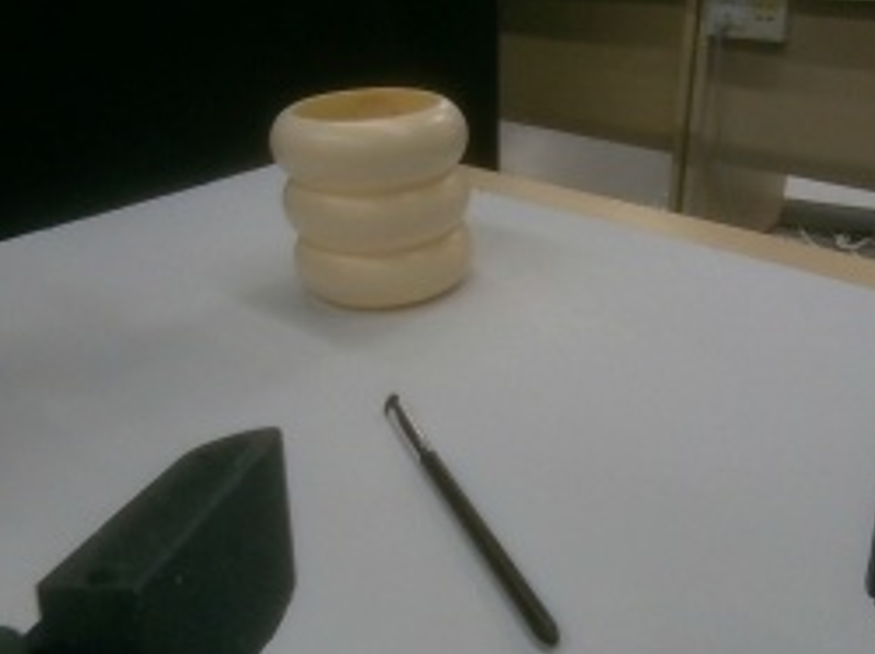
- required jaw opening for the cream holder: 9.7 cm
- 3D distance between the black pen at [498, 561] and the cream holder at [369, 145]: 22.3 cm
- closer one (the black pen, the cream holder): the black pen
